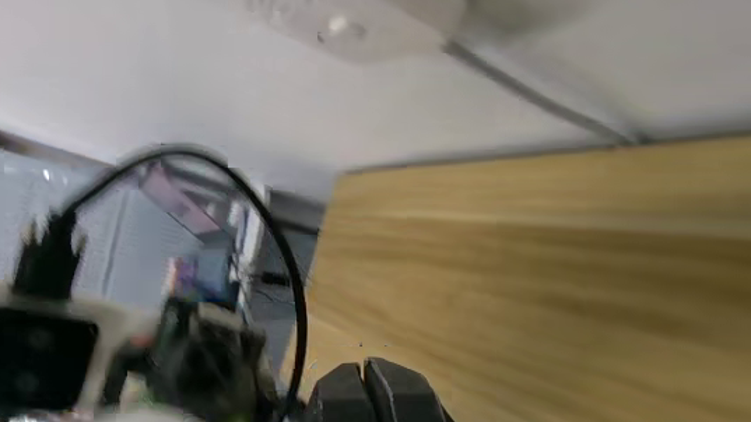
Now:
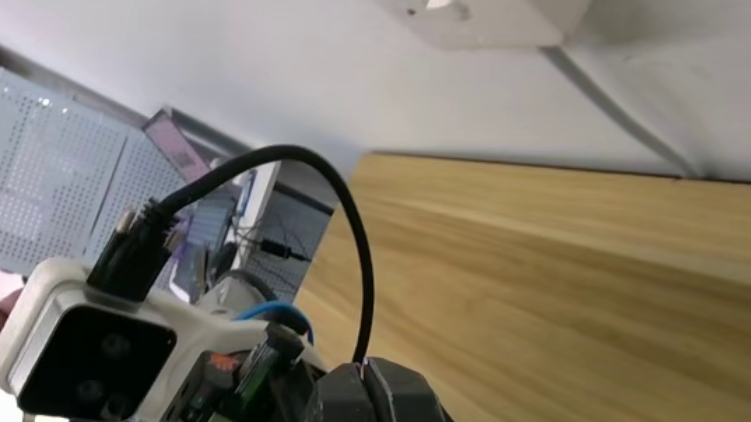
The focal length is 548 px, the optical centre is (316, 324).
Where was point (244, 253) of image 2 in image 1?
[246, 288]
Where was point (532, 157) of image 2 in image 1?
[485, 151]
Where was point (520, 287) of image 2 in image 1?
[491, 274]
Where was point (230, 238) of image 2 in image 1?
[232, 276]
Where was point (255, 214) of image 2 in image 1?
[252, 250]
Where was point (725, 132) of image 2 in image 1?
[637, 98]
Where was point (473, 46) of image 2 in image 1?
[381, 59]
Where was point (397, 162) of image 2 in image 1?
[369, 178]
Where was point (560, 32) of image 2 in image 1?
[438, 30]
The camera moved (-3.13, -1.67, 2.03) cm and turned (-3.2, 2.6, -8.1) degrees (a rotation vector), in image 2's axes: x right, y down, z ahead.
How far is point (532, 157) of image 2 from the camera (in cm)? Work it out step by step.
Same point in image 1: (485, 151)
Lens distortion: small
Corrected for the turn = (485, 151) rotated by (3.2, -2.6, 8.1) degrees = (486, 144)
Disparity in x = 486 - 532 = -46 px
Pixels from centre = 486 - 316 = 170 px
Depth = (focal length * move right - pixels from centre * move ahead) / disparity = (548 * (-3.13) - 170 * 2.03) / (-46) = (-1715.24 - 345.1) / (-46) = -2060.34 / (-46) = 44.8 cm
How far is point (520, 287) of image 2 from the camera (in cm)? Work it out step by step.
Same point in image 1: (491, 274)
Lens distortion: small
Corrected for the turn = (491, 274) rotated by (3.2, -2.6, 8.1) degrees = (472, 267)
Disparity in x = 472 - 520 = -48 px
Pixels from centre = 472 - 316 = 156 px
Depth = (focal length * move right - pixels from centre * move ahead) / disparity = (548 * (-3.13) - 156 * 2.03) / (-48) = (-1715.24 - 316.68) / (-48) = -2031.92 / (-48) = 42.3 cm
